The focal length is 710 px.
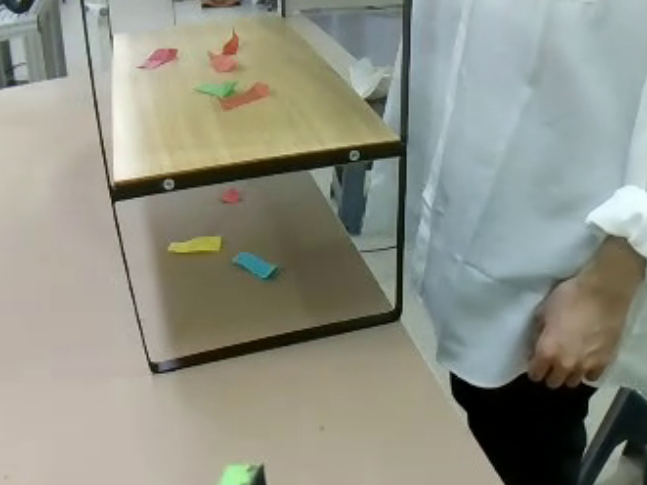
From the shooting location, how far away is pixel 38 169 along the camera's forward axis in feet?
2.814

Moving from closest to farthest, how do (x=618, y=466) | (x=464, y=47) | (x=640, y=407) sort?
(x=464, y=47) → (x=640, y=407) → (x=618, y=466)

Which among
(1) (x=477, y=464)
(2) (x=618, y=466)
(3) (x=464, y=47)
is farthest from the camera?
(2) (x=618, y=466)

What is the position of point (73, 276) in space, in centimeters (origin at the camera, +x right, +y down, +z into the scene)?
(-24.1, 3.1, 65.0)

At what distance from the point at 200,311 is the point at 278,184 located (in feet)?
0.785

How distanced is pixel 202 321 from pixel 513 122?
0.321 meters

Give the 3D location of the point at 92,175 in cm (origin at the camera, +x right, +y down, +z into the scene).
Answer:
(-28.3, -8.3, 83.0)

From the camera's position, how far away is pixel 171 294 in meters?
0.623

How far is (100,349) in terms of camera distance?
1.836 ft

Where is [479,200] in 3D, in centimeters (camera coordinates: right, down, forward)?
(14.8, -4.1, 66.0)

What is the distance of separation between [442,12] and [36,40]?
2.063 metres

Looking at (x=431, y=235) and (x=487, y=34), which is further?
(x=431, y=235)

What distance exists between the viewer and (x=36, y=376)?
1.739ft

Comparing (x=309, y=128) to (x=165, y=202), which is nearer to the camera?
(x=309, y=128)

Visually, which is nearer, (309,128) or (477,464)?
(477,464)

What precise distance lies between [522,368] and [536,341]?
0.187 ft

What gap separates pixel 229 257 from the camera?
66.9 cm

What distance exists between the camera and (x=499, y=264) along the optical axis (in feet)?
2.209

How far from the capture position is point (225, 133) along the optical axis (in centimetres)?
50.9

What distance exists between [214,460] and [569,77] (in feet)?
1.361

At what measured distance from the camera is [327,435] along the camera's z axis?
0.476 metres

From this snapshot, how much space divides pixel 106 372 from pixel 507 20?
1.451ft

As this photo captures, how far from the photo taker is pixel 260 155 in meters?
0.477
